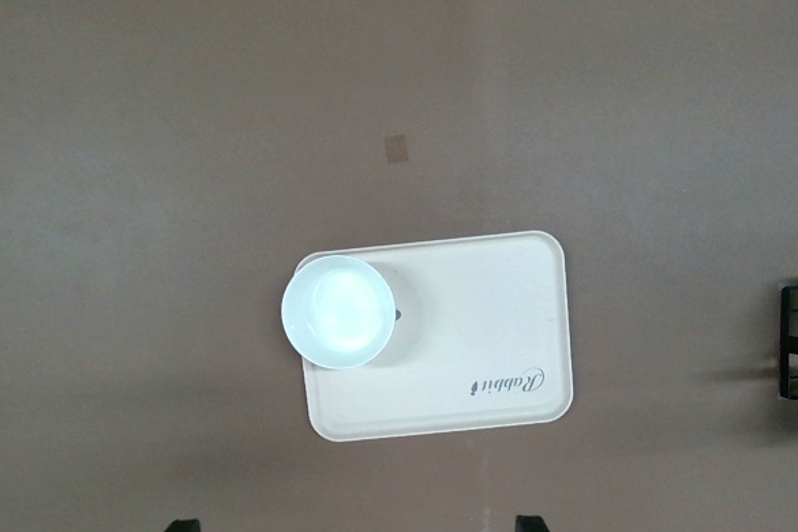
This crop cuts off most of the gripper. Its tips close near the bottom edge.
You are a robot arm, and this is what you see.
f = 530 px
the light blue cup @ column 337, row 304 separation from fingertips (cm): 43
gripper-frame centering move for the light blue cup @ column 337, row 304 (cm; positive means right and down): (-5, -5)
